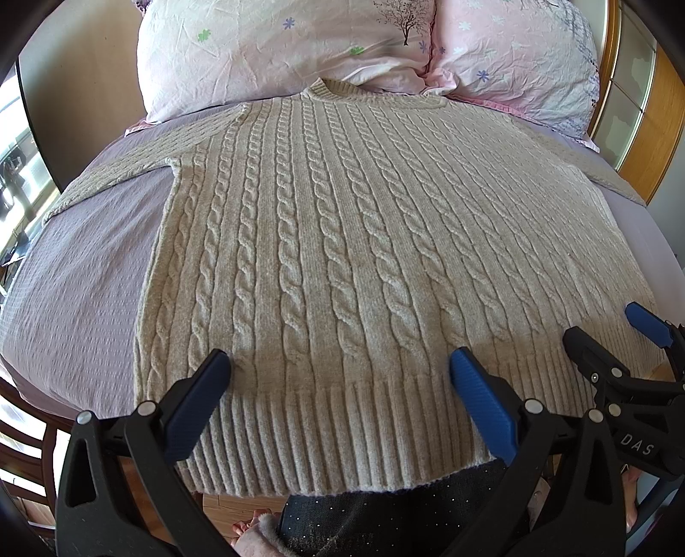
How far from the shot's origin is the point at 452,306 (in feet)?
0.403

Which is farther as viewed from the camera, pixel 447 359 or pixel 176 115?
pixel 176 115

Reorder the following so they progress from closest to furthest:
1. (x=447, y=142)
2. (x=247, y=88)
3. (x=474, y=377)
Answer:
(x=474, y=377) < (x=447, y=142) < (x=247, y=88)

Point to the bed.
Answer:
(86, 266)

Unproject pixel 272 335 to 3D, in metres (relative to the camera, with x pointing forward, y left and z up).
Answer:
(0.115, 0.030, -0.024)

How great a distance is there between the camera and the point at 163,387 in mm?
95

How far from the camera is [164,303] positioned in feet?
0.393

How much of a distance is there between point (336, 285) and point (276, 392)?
0.190ft

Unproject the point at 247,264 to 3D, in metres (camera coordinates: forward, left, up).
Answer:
(0.137, 0.050, 0.009)

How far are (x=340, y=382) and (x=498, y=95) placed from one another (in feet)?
1.827

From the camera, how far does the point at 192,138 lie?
245 millimetres

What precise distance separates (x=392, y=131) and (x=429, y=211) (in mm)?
127

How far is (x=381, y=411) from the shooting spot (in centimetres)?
9.7

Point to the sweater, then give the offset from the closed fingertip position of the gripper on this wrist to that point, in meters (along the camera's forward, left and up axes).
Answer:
(343, 257), offset (0.009, -0.002, 0.047)

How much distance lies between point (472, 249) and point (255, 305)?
0.415 feet

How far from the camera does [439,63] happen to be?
33.0 centimetres

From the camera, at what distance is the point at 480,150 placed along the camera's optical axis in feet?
0.746

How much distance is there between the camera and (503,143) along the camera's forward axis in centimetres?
24.9

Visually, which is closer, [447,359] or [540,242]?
[447,359]
